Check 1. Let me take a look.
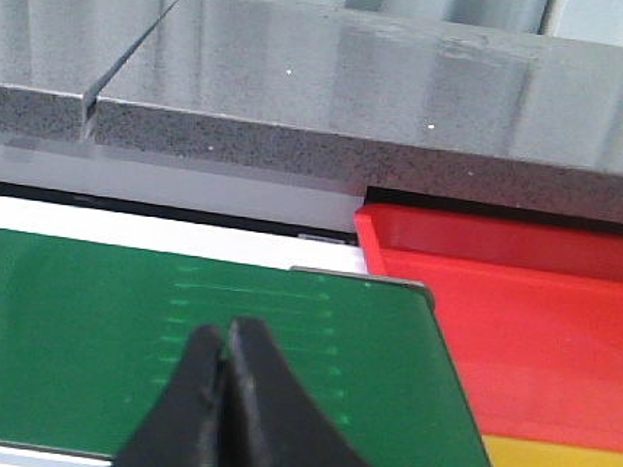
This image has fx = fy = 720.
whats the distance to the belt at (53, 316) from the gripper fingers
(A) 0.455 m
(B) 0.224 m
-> (B)
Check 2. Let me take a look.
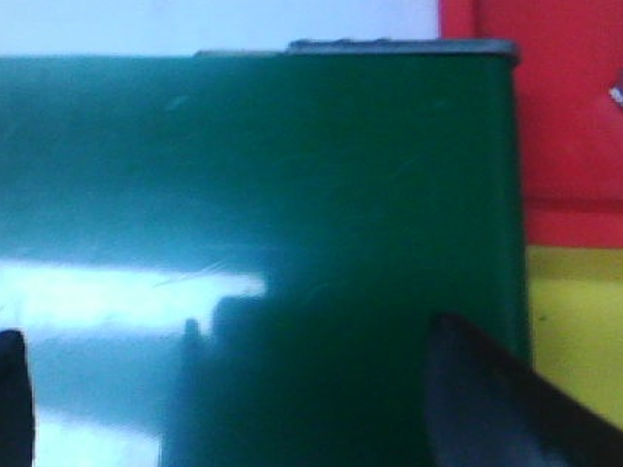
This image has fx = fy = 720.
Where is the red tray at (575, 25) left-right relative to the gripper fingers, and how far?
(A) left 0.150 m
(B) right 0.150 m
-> (B)
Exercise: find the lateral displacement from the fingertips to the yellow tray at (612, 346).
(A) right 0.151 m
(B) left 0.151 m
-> (A)
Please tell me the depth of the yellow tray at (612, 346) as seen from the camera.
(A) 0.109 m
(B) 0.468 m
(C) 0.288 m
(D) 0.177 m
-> (C)
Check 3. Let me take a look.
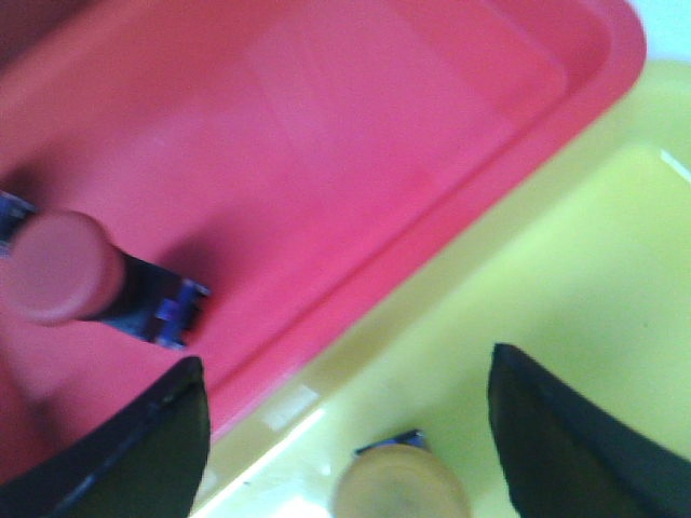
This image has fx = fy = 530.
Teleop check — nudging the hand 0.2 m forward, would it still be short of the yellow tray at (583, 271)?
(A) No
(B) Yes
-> (A)
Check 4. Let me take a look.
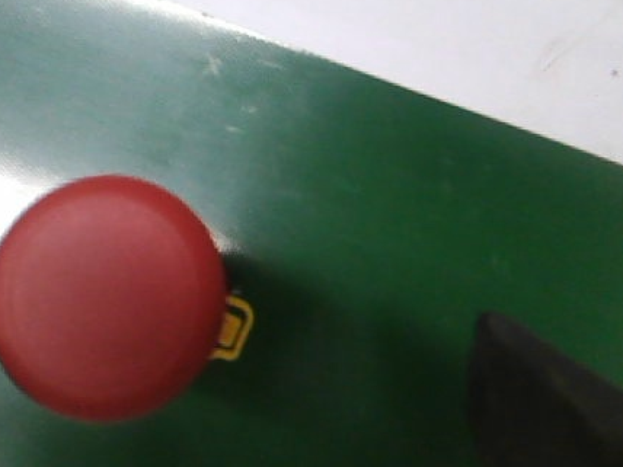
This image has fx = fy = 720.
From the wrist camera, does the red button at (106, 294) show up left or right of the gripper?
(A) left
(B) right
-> (A)
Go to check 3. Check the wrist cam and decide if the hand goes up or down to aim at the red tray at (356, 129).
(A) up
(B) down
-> (A)
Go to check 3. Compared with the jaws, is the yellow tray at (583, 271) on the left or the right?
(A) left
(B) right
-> (B)
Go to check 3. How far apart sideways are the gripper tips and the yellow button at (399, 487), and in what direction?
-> right 0.012 m
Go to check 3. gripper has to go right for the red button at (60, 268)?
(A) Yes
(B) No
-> (B)
